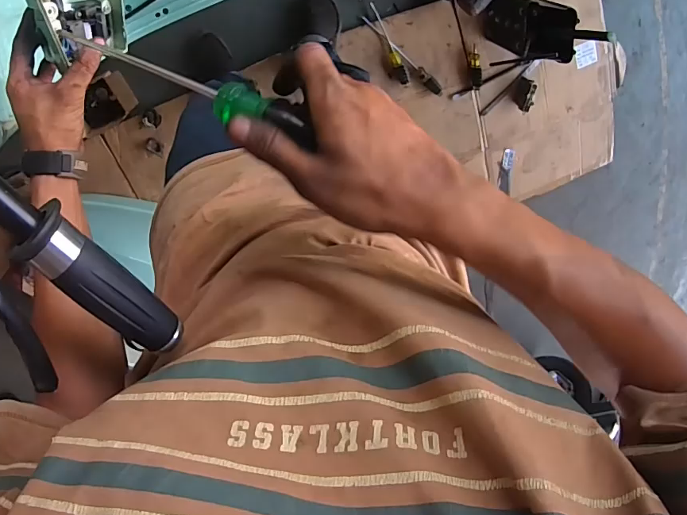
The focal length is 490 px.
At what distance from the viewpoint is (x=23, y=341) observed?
27.4cm

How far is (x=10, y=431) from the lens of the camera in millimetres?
287

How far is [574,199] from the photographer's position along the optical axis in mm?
1897

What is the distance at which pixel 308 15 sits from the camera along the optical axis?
1133mm

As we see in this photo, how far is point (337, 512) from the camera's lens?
0.640 ft

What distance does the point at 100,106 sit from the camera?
3.714ft

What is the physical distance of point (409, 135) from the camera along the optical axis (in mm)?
271

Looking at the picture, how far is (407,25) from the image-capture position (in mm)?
1239

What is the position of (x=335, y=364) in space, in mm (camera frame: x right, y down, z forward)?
(-3, 58, 263)

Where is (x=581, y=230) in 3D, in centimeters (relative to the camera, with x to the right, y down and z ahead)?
(109.5, -9.8, 203.6)

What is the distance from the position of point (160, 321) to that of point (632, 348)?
0.292 m

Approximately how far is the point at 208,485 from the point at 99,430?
7.4 centimetres

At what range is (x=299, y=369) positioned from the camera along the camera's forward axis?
0.862ft

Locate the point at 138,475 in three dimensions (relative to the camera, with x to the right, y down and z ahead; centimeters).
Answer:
(-8.4, 9.9, 18.8)
